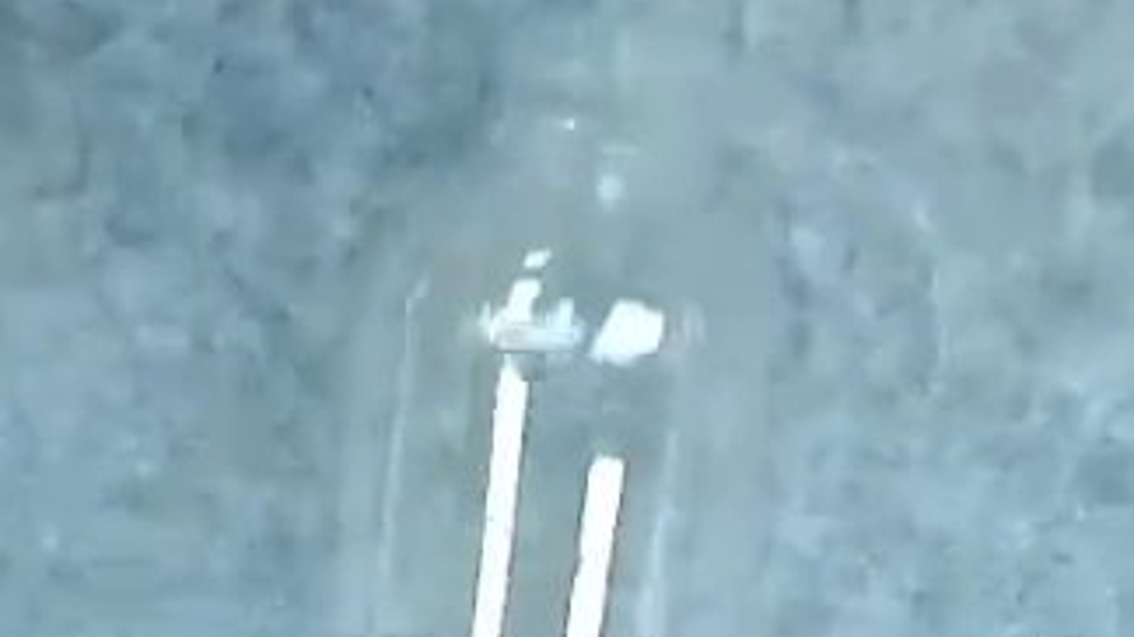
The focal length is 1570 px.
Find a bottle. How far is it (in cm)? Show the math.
Position in the image: (558, 498)
Opposite edges: (344, 588), (749, 615)
Apparent size = √((749 - 344)² + (615 - 588)²) = 406 px
True size ≈ 4.9 cm
Distance from the camera = focal length · true size / apparent size = 1570 · 4.9 / 406 = 18.9 cm
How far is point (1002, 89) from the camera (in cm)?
17.1
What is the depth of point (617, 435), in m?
0.182
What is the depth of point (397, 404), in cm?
18.1
